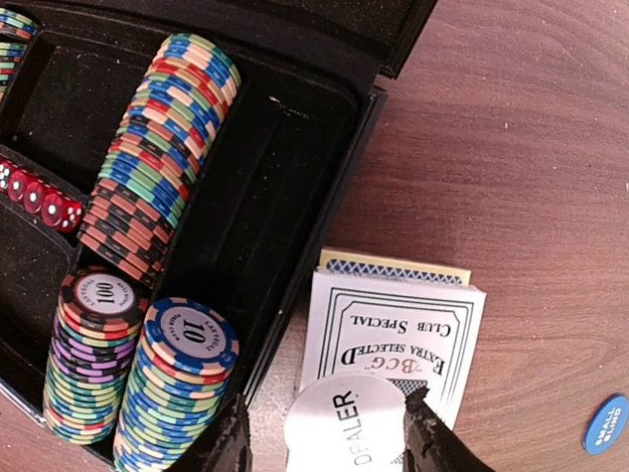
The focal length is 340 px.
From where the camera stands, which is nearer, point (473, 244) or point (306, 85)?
point (306, 85)

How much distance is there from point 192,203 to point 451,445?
11.8cm

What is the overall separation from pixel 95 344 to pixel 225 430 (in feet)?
0.240

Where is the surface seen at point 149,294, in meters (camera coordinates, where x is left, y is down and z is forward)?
(0.072, 0.026, 0.134)

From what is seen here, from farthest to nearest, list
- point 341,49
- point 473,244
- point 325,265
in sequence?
point 473,244, point 325,265, point 341,49

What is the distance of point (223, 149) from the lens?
13.0cm

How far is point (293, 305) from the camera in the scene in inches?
4.62

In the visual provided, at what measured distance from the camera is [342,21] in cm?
10.8

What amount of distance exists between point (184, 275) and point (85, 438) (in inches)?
3.71

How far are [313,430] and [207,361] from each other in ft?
0.152

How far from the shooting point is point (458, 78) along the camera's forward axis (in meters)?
0.149

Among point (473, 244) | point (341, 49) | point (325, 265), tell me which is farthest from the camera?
point (473, 244)

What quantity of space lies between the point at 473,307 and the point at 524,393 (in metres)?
0.096

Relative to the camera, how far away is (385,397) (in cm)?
10.8

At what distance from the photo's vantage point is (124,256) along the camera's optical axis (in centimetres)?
10.9

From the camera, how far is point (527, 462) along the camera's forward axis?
15.3 cm

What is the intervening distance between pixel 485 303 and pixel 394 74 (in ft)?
0.379

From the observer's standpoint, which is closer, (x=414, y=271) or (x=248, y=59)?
(x=248, y=59)

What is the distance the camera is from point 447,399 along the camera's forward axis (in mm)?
112

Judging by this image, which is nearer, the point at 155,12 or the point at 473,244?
the point at 155,12

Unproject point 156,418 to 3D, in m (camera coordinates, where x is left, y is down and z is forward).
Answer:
(0.060, 0.069, 0.105)

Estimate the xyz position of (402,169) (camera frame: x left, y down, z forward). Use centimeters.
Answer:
(-4.1, -3.1, 15.0)

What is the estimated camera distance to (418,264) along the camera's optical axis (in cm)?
13.3
